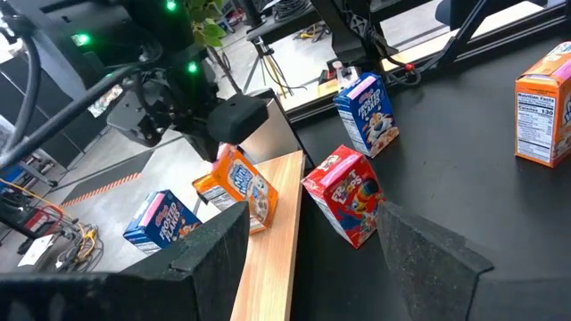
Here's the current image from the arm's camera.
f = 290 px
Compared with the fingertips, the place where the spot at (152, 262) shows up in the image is lower.
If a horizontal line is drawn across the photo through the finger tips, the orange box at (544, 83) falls above it.
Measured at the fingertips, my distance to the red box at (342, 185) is 9.3 inches.
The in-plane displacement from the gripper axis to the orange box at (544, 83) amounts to 9.8 inches right and 1.3 inches up.
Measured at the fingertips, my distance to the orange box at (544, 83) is 12.7 inches.
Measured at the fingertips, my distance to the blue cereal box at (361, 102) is 14.6 inches.
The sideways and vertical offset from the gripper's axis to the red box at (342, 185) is 2.1 inches right and 3.4 inches down.
